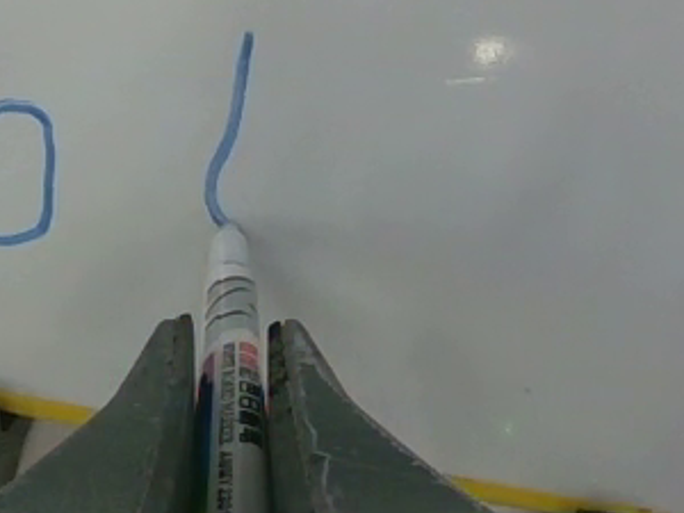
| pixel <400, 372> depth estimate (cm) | 23.1 |
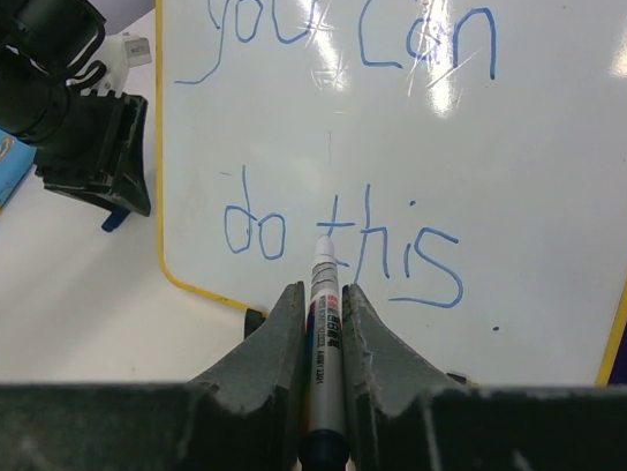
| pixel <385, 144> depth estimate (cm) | 31.1 |
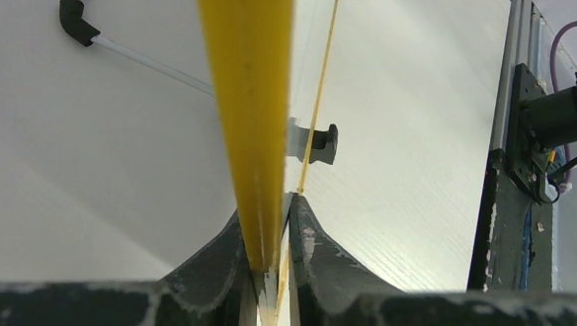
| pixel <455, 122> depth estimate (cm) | 42.9 |
